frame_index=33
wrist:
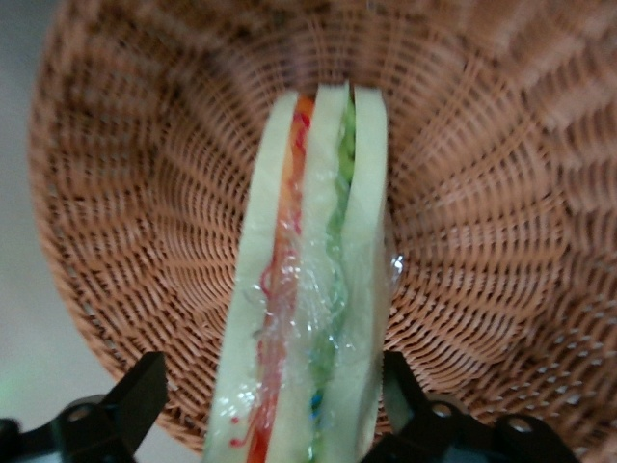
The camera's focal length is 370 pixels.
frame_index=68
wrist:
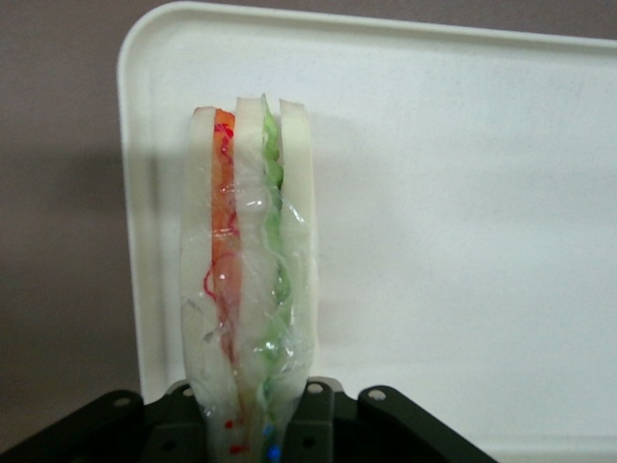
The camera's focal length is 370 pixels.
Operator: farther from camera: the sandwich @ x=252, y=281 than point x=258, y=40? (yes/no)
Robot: No
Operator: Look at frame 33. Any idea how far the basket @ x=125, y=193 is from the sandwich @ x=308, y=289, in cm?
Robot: 13.9 cm
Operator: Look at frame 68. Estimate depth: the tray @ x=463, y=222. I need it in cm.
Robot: 21.3 cm
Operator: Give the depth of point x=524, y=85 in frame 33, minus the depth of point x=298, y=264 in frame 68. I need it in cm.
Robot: 2.9 cm
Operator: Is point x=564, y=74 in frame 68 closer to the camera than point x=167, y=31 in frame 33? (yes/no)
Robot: No
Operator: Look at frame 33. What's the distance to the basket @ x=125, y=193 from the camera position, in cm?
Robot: 20.6 cm
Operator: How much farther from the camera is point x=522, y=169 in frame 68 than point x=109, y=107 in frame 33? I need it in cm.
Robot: 3.3 cm
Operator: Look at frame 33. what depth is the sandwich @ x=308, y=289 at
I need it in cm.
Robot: 12.0 cm
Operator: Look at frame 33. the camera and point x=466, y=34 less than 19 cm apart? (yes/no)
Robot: Yes
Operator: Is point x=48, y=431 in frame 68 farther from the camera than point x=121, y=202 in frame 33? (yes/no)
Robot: No
